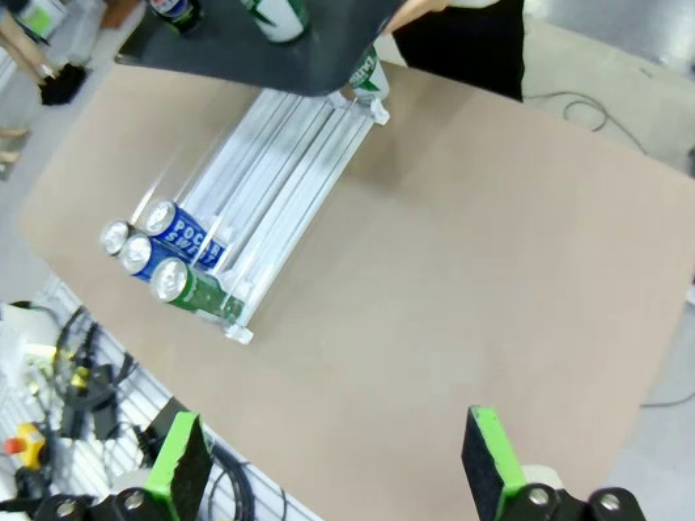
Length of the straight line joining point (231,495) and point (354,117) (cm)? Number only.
63.0
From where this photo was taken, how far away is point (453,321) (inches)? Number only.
21.4
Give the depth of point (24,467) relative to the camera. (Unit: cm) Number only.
78.9
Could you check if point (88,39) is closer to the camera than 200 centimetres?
No.
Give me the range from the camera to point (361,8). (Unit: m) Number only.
0.476
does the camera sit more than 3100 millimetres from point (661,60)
No.
